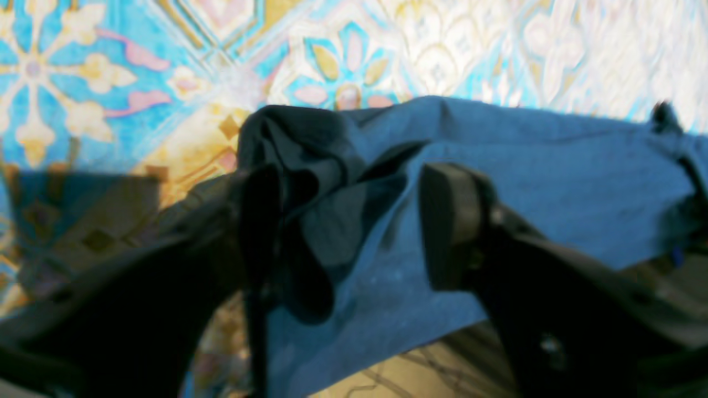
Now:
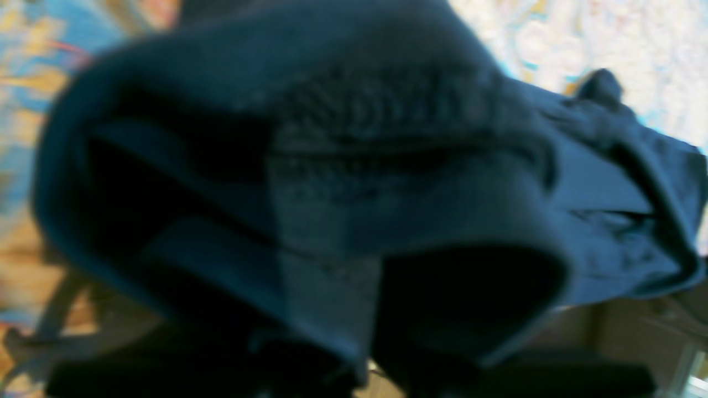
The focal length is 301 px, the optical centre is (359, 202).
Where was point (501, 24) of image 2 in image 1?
[516, 16]
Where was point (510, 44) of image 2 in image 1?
[523, 35]
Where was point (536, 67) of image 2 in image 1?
[546, 57]
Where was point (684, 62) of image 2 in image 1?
[674, 52]
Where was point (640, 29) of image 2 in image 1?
[637, 20]
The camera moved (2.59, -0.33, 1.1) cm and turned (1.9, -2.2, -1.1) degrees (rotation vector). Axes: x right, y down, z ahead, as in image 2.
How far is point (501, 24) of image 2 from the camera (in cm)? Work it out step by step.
Same point in image 1: (516, 16)
Lens distortion: small
Corrected for the turn = (516, 16) rotated by (-1.9, 2.2, 1.1) degrees = (531, 29)
Parallax in x = 531 − 501 = 30 px
Pixels from centre = 531 − 359 = 172 px
Depth = (focal length × move right − pixels from centre × move ahead) / parallax = (301 × 2.59 − 172 × 1.1) / 30 = (779.59 − 189.2) / 30 = 590.39 / 30 = 19.7 cm
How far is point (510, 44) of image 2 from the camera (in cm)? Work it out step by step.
Same point in image 1: (523, 35)
Lens distortion: small
Corrected for the turn = (523, 35) rotated by (-1.9, 2.2, 1.1) degrees = (538, 48)
Parallax in x = 538 − 510 = 28 px
Pixels from centre = 538 − 359 = 179 px
Depth = (focal length × move right − pixels from centre × move ahead) / parallax = (301 × 2.59 − 179 × 1.1) / 28 = (779.59 − 196.9) / 28 = 582.69 / 28 = 20.8 cm
